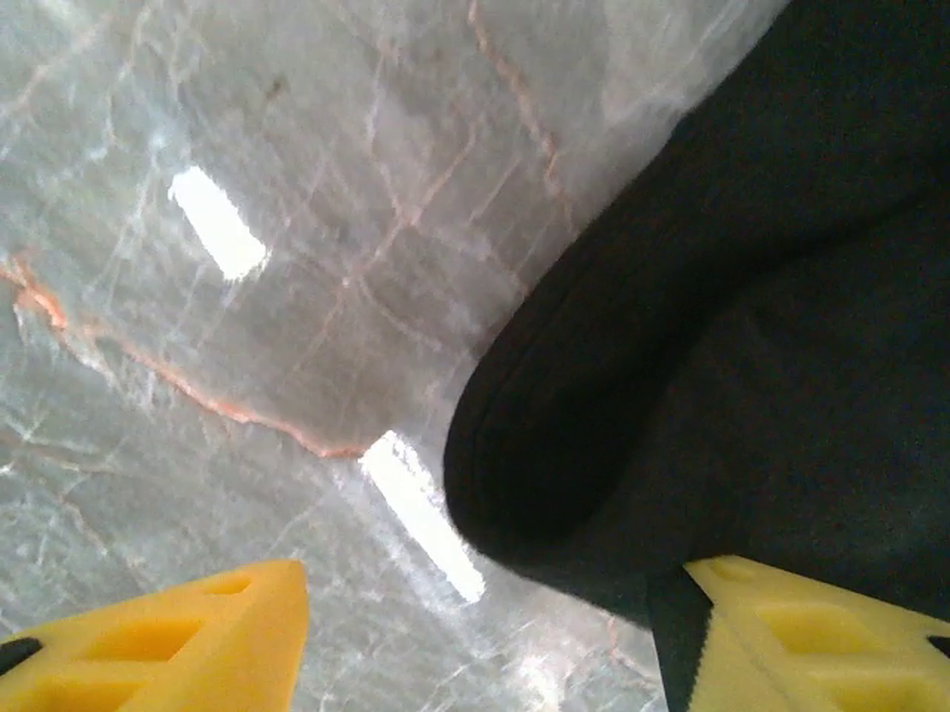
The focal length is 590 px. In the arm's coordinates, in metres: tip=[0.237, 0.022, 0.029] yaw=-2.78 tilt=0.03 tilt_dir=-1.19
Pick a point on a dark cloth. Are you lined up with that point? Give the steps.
Dark cloth: pixel (720, 378)
Spot straight below the gripper: (475, 543)
Error right in the picture ~ 0.038 m
Error up in the picture ~ 0.030 m
Picture right, in the arm's axes = (cos(yaw), sin(yaw)) = (cos(-2.78), sin(-2.78)) = (-0.935, -0.354)
Picture up, in the arm's axes = (-sin(yaw), cos(yaw)) = (0.354, -0.935)
Move = error right * picture right + error up * picture up = 0.038 * (-0.935, -0.354) + 0.030 * (0.354, -0.935) = (-0.025, -0.042) m
New position = tip + move = (0.237, 0.022) + (-0.025, -0.042) = (0.212, -0.020) m
Length of the move = sqrt((-0.025)**2 + (-0.042)**2) = 0.049 m
Lined up (within 0.02 m)? 0.049 >= 0.02, so no
